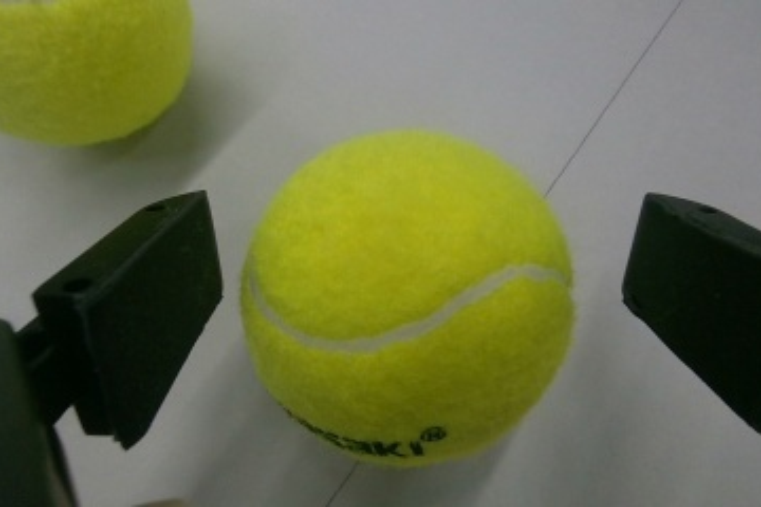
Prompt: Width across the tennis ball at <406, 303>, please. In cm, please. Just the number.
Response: 5.6

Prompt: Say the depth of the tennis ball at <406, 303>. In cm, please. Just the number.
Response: 6.6

